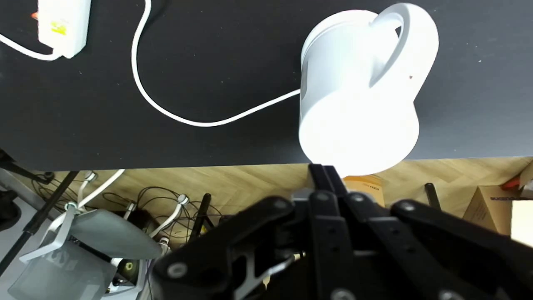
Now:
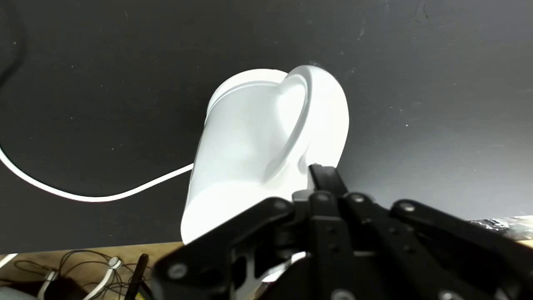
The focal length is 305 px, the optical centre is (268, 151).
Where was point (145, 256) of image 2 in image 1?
[208, 195]
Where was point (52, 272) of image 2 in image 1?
[132, 204]
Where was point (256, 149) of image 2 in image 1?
[359, 69]
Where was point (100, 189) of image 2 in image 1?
[209, 116]
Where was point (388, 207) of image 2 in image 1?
[452, 140]
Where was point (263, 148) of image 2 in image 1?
[365, 68]
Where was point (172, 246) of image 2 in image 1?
[231, 187]
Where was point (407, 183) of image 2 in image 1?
[473, 118]
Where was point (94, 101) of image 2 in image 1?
[213, 40]
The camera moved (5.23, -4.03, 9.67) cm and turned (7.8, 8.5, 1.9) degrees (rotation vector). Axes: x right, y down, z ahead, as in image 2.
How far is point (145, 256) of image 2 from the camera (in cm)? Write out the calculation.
In image 1: (208, 195)
Lens distortion: small
Without the rotation = (208, 195) rotated by (-7.8, -8.5, -1.9) degrees = (159, 244)
Shift in x = 159 - 145 = 14 px
Pixels from centre = 159 - 268 = -109 px
Depth = (focal length × move right - pixels from centre × move ahead) / shift = (305 × 5.23 - (-109) × 9.67) / 14 = (1595.15 - (-1054.03)) / 14 = 2649.18 / 14 = 189.2 cm
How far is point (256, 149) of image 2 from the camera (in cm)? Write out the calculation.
In image 1: (359, 69)
Lens distortion: small
Without the rotation = (359, 69) rotated by (-7.8, -8.5, -1.9) degrees = (308, 112)
Shift in x = 308 - 256 = 52 px
Pixels from centre = 308 - 268 = 40 px
Depth = (focal length × move right - pixels from centre × move ahead) / shift = (305 × 5.23 - 40 × 9.67) / 52 = (1595.15 - 386.8) / 52 = 1208.35 / 52 = 23.2 cm
